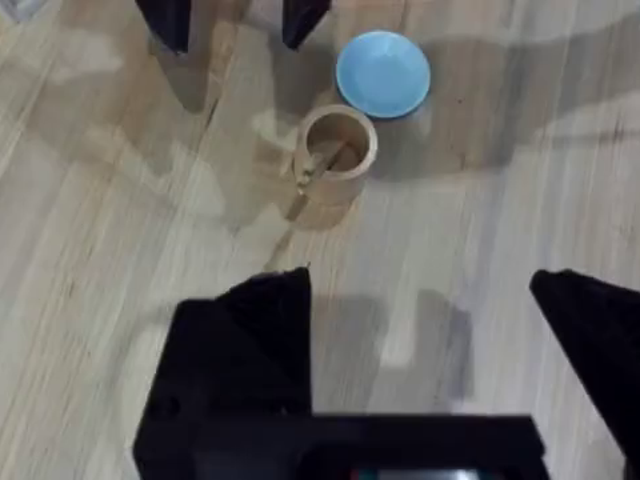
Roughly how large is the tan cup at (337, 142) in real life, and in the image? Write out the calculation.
Actual span ≈ 7.3 cm
Edges: (325, 203), (345, 106)
Apparent span = sqrt((345 - 325)^2 + (203 - 106)^2) = 99 px
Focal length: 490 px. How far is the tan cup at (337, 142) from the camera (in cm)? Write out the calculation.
Distance = focal length * actual span / apparent span = 490 * 7.3 / 99 = 36.1 cm
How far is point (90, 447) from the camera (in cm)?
34.0
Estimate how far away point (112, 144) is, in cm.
38.8
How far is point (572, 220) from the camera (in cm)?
39.9
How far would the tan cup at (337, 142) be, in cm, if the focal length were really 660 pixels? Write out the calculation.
Distance = focal length * actual span / apparent span = 660 * 7.3 / 99 = 48.7 cm
